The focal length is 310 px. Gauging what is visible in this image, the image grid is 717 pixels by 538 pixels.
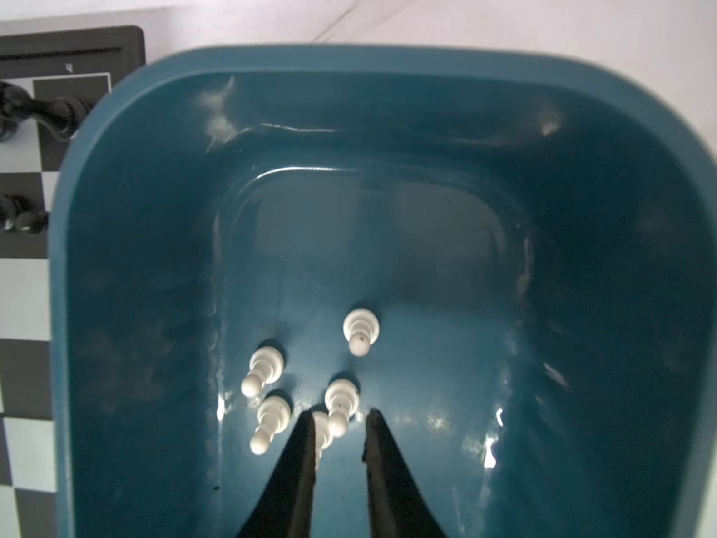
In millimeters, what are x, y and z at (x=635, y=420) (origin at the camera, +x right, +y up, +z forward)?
(72, -37, 87)

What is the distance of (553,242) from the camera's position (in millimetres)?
119

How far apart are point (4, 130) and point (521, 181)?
209mm

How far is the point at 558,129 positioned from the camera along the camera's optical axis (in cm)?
7.7

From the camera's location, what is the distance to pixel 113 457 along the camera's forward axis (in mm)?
100

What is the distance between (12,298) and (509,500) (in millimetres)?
238

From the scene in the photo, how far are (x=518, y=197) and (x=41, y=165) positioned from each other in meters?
0.20

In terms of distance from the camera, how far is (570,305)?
0.11m

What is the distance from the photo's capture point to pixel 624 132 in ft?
0.22

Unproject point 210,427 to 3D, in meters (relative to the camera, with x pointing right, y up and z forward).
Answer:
(-0.073, -0.073, 0.149)

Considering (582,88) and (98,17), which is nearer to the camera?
(582,88)

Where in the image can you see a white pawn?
(322,426)

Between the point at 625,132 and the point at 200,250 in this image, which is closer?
the point at 625,132

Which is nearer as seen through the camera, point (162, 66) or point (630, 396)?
point (162, 66)

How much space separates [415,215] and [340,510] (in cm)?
13.9

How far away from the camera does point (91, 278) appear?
0.08 m

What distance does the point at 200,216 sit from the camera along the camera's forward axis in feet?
0.41

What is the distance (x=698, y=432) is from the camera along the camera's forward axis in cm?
7.3
